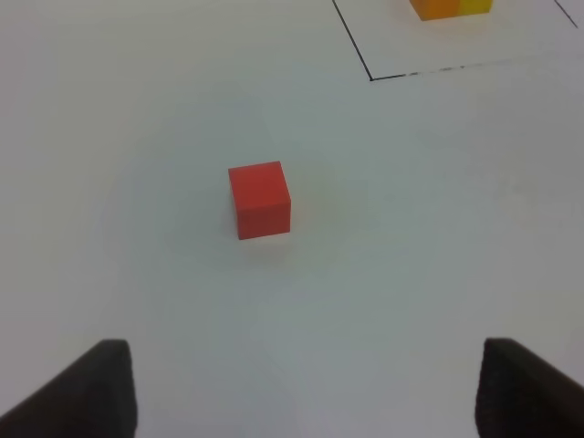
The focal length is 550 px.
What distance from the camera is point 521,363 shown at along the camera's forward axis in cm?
10.6

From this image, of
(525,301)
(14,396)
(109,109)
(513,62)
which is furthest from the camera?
(513,62)

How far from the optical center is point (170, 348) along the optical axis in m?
0.373

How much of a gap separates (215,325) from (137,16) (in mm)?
377

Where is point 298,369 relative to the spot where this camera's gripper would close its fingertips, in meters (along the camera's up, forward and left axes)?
(-0.067, 0.242, 0.002)

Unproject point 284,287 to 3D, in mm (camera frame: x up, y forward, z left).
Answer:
(-48, 402, 9)

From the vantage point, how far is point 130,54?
55.8cm

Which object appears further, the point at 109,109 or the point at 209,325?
the point at 109,109

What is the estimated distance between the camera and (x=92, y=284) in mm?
401

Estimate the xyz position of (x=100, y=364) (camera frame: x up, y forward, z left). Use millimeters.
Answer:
(-27, 105, 37)

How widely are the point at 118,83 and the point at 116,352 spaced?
47.0cm

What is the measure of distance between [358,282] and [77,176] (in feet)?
0.814

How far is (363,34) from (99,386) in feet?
1.782

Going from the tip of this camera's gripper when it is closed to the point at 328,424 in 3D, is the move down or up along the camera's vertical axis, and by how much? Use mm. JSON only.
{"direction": "down", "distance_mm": 95}

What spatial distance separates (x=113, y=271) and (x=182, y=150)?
128mm

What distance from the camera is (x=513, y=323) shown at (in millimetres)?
387

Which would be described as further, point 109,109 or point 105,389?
point 109,109

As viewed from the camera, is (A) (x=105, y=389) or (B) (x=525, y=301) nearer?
(A) (x=105, y=389)

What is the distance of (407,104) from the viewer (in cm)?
52.0

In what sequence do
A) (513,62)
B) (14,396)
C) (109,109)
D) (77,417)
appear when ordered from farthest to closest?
1. (513,62)
2. (109,109)
3. (14,396)
4. (77,417)

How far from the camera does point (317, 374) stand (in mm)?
364

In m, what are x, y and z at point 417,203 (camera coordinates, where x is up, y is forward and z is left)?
(0.015, 0.450, -0.098)

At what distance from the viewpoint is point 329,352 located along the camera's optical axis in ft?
1.224

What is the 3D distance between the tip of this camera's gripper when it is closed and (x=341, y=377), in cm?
25.1

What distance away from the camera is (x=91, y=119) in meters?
0.502

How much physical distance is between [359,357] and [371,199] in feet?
0.451

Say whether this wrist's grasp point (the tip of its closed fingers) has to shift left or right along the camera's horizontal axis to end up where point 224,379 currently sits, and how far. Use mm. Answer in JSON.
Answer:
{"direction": "left", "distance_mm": 51}
